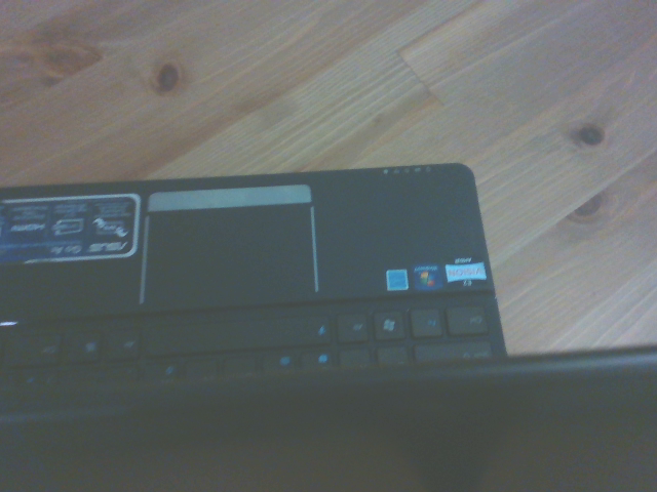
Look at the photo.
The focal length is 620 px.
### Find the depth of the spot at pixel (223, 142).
That's 34cm.

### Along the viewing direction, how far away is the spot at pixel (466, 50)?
About 37cm from the camera.

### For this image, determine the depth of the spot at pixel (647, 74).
That's 37cm.

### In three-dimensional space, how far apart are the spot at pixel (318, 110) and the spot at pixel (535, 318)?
That's roughly 16cm.

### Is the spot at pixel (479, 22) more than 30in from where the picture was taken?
No.

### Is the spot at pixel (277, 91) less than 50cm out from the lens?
Yes.

